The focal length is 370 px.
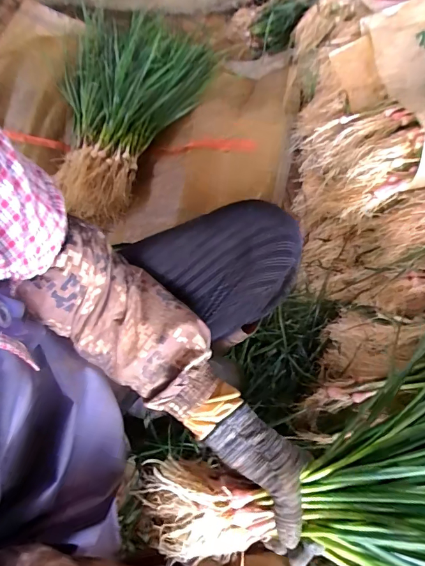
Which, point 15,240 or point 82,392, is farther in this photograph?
point 82,392

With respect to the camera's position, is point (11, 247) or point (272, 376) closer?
point (11, 247)

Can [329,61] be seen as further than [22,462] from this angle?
Yes

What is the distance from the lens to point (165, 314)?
388 millimetres

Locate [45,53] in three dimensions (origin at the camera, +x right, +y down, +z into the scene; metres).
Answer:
(-0.414, -0.570, 0.877)

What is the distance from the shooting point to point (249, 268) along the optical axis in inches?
15.77

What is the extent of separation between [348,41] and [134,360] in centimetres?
70.6

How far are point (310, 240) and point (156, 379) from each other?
501 mm

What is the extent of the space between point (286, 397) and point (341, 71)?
61.3cm

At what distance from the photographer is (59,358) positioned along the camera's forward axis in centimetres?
39.6

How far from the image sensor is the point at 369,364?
0.597 metres

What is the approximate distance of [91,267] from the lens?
34.9cm

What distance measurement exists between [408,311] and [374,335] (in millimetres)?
76

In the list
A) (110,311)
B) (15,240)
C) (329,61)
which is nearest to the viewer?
(15,240)

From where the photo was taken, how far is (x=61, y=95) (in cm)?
87.1

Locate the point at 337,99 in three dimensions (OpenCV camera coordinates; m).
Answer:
(0.236, -0.349, 0.700)

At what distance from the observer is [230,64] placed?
1.039 m

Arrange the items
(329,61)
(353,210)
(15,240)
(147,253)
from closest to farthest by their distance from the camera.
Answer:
1. (15,240)
2. (147,253)
3. (353,210)
4. (329,61)

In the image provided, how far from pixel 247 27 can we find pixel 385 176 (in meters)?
0.799

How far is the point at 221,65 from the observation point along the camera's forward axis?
969mm

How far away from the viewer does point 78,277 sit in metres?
0.338

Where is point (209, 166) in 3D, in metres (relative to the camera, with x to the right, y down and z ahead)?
(-0.007, -0.256, 0.802)

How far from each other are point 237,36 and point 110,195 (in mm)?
735
